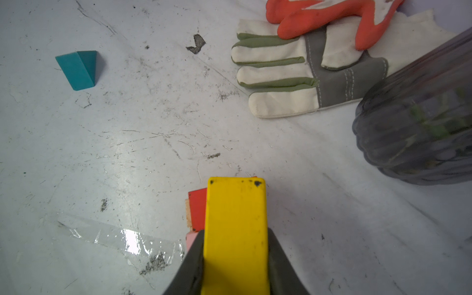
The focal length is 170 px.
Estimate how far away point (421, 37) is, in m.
0.19
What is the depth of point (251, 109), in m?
0.20
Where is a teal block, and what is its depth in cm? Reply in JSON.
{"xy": [77, 63], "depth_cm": 21.4}
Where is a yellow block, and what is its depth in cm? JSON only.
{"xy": [236, 245], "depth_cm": 7.5}
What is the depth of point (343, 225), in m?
0.16
